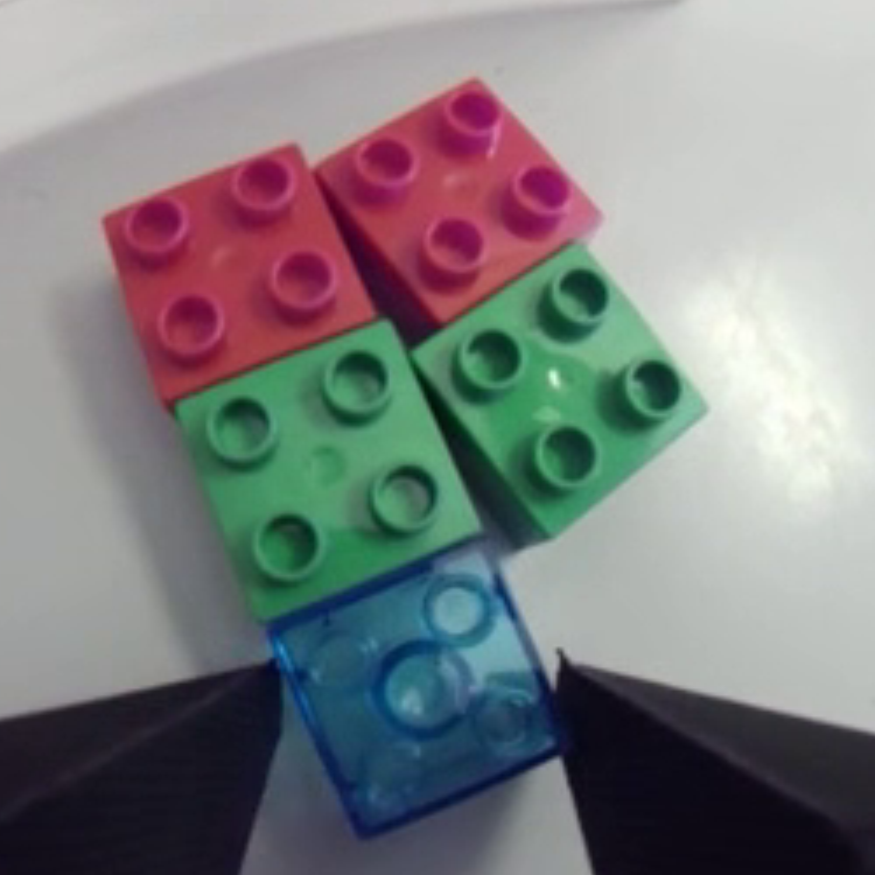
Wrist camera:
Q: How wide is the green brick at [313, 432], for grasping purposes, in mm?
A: I'd put it at 31 mm.
